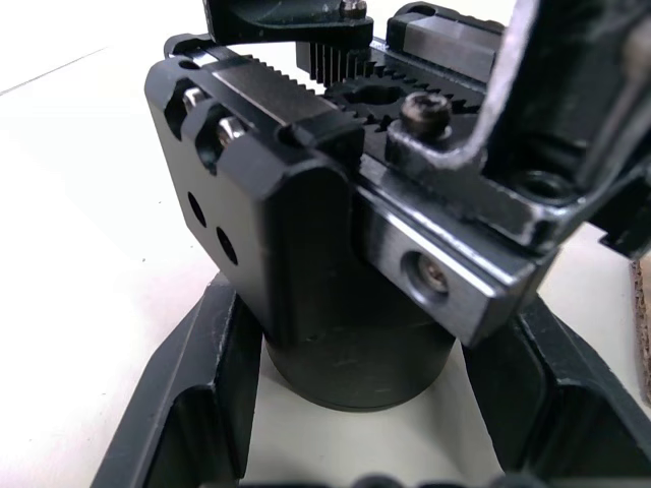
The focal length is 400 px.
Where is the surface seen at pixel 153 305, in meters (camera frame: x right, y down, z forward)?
(-0.046, 0.017, 0.107)

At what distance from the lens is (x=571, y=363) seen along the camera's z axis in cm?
6.0

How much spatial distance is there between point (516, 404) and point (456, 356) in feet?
0.101

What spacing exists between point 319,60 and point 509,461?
0.081 metres

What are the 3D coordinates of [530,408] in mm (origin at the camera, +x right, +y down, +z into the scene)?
(33, 26, 63)

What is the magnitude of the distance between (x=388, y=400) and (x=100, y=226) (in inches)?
4.03

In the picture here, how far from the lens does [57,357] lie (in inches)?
3.80

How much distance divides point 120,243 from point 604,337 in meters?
0.139

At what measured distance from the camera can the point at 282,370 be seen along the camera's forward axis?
0.282 feet

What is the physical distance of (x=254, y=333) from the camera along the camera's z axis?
0.078m

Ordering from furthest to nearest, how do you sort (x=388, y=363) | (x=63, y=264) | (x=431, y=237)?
(x=63, y=264) → (x=388, y=363) → (x=431, y=237)

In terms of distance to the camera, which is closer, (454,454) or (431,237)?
(431,237)

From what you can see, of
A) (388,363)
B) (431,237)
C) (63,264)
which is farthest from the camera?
(63,264)

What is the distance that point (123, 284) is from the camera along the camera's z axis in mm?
111

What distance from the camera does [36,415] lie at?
8.7 cm

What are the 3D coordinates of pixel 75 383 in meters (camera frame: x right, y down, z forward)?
(-0.058, 0.033, 0.092)

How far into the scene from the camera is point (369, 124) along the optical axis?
6.2 cm

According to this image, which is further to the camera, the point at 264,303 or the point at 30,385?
the point at 30,385

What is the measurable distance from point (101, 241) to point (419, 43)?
4.18 inches

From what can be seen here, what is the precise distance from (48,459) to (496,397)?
9.1cm

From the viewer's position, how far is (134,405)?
0.187 feet

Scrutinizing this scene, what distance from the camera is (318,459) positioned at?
0.083 metres

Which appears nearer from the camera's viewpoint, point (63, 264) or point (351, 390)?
point (351, 390)
